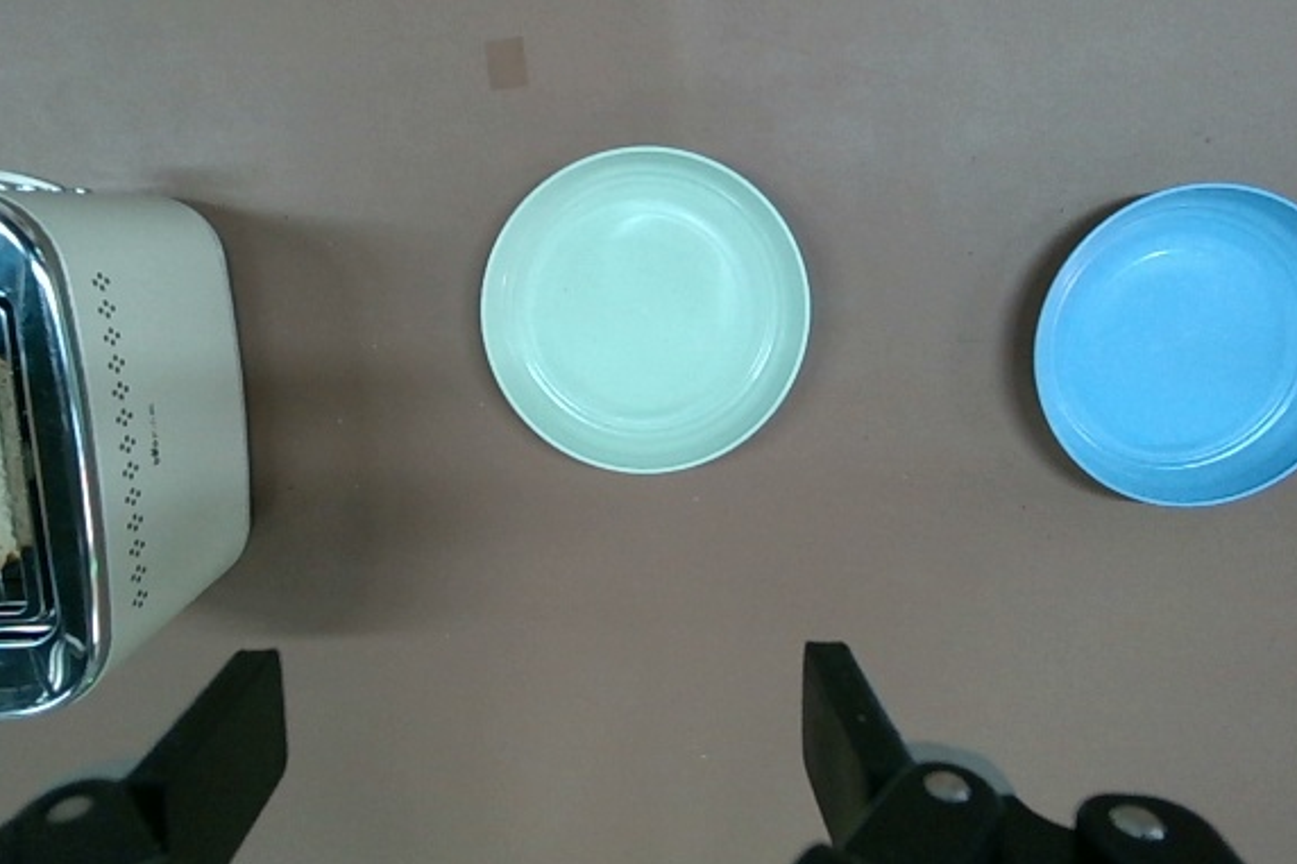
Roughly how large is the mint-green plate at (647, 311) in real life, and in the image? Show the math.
True size ≈ 19.9 cm
Edges: (481, 310), (810, 310)
Size in pixels = 810 − 481 = 329 px
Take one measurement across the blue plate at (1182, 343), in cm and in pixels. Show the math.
True size ≈ 19.5 cm
Edges: (1176, 187), (1176, 506)
Size in pixels = 506 − 187 = 319 px
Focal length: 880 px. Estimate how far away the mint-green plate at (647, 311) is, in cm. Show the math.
Depth = focal length × true size / size in pixels = 880 × 19.9 / 329 = 53.2 cm
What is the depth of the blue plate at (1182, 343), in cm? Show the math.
Depth = focal length × true size / size in pixels = 880 × 19.5 / 319 = 53.8 cm
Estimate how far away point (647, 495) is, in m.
0.57
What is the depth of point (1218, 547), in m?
0.56
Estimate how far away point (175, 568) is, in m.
0.47
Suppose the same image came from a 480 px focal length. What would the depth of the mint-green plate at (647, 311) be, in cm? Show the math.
Depth = focal length × true size / size in pixels = 480 × 19.9 / 329 = 29.0 cm
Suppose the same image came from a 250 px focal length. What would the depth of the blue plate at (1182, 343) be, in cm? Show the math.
Depth = focal length × true size / size in pixels = 250 × 19.5 / 319 = 15.3 cm
